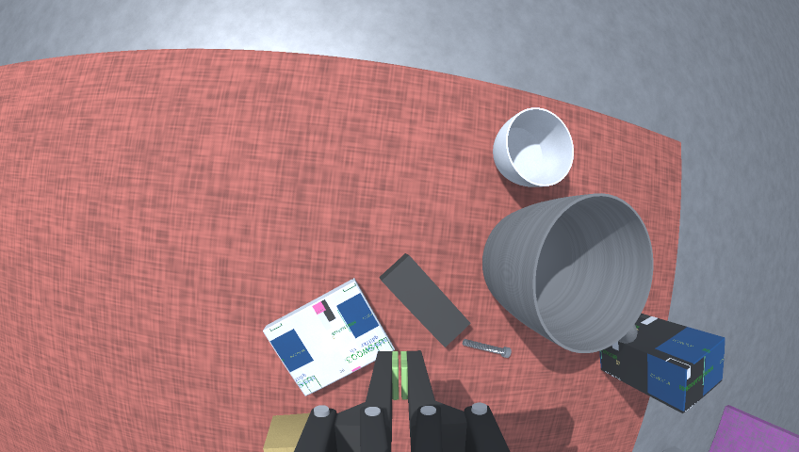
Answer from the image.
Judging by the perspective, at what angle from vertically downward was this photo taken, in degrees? 9
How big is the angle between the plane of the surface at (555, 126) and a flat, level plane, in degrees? 87
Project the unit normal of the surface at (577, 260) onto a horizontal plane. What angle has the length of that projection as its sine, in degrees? 81
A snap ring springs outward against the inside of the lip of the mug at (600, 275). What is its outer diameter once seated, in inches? 3.3
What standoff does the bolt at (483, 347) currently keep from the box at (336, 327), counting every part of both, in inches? 1.9
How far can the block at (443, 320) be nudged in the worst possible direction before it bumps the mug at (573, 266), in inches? 0.9
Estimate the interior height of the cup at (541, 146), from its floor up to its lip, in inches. 1.3
